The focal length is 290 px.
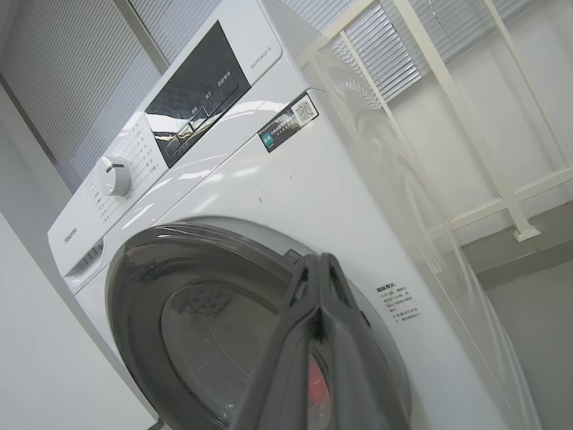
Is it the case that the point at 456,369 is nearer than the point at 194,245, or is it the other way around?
the point at 456,369

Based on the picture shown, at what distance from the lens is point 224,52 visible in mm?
302

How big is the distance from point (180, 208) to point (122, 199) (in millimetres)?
115

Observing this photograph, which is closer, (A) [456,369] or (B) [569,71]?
(A) [456,369]

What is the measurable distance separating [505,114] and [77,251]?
1.279 m

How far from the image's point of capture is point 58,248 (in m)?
0.520

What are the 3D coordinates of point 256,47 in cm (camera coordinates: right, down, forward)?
(-2.7, -15.2, 28.1)

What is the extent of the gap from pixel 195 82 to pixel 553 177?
118.8 cm

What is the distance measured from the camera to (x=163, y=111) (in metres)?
0.359

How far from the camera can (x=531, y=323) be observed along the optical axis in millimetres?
701

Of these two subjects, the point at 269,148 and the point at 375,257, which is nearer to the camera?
the point at 375,257

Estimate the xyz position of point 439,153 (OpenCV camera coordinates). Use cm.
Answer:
(59.3, -23.9, 112.1)

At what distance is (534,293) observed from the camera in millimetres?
792

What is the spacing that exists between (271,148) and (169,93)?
0.493 feet

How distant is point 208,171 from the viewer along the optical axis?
0.336m

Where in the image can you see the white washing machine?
(298,180)

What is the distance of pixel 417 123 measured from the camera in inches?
44.46

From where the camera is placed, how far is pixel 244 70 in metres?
0.292
